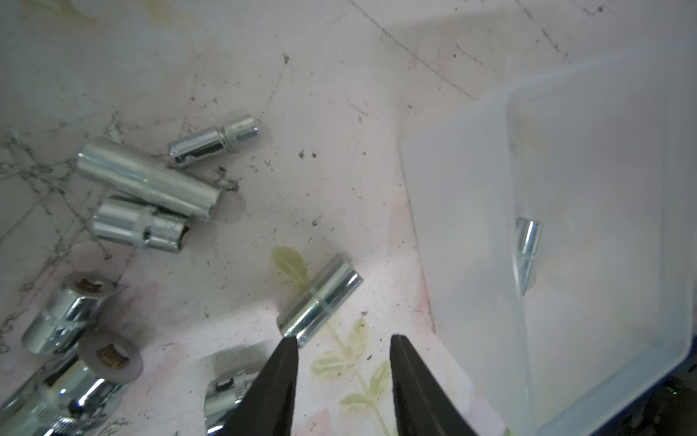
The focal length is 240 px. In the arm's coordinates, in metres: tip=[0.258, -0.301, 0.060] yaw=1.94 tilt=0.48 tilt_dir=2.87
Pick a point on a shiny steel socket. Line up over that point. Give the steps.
Shiny steel socket: pixel (337, 280)
Going straight down, the gripper lands at: (325, 312)
Offset right in the image ≈ 0.007 m
Offset up in the image ≈ 0.015 m
Image right, in the arm's axes = (cos(yaw), sin(yaw)) = (cos(1.94), sin(1.94)) = (-0.361, 0.933)
Image up, in the arm's axes = (-sin(yaw), cos(yaw)) = (-0.933, -0.361)
Move = offset right × image right + offset up × image up = 0.007 × (-0.361, 0.933) + 0.015 × (-0.933, -0.361) = (-0.017, 0.001) m
Goal = tip + move = (0.258, -0.301) + (-0.017, 0.001) = (0.241, -0.300) m
Length of the move = √((-0.017)² + 0.001²) = 0.017 m
Already lined up (within 0.02 m)? 0.017 < 0.02, so yes
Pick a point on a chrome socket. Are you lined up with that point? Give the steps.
Chrome socket: pixel (207, 142)
Going straight down, the gripper lands at: (325, 312)
Offset right in the image ≈ -0.052 m
Offset up in the image ≈ 0.077 m
Image right, in the arm's axes = (cos(yaw), sin(yaw)) = (cos(1.94), sin(1.94)) = (-0.361, 0.933)
Image up, in the arm's axes = (-sin(yaw), cos(yaw)) = (-0.933, -0.361)
Move = offset right × image right + offset up × image up = -0.052 × (-0.361, 0.933) + 0.077 × (-0.933, -0.361) = (-0.053, -0.076) m
Goal = tip + move = (0.258, -0.301) + (-0.053, -0.076) = (0.205, -0.377) m
Length of the move = √((-0.053)² + (-0.076)²) = 0.093 m
Lined up (within 0.02 m)? 0.093 ≥ 0.02, so no
